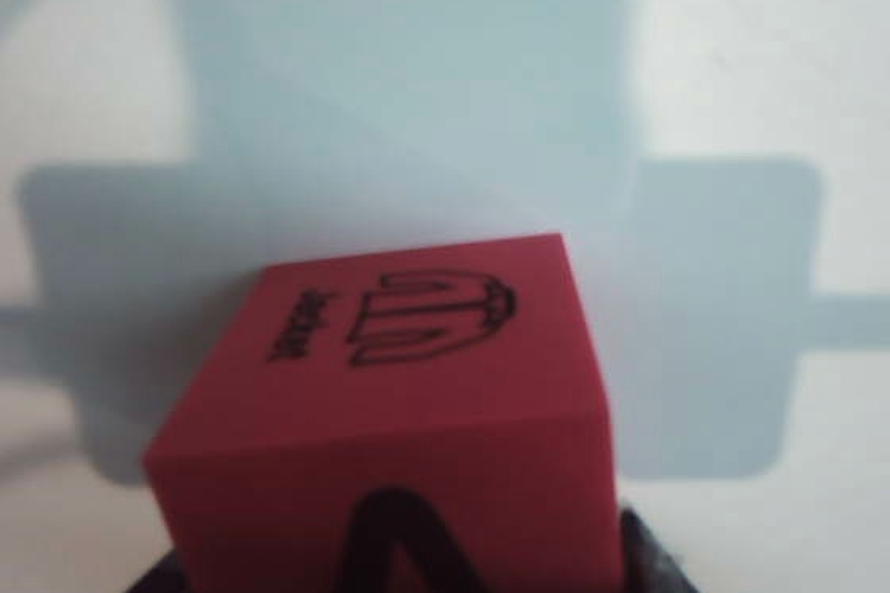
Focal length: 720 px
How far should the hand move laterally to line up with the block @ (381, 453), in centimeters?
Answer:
left 0.3
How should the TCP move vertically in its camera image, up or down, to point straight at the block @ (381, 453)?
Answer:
up
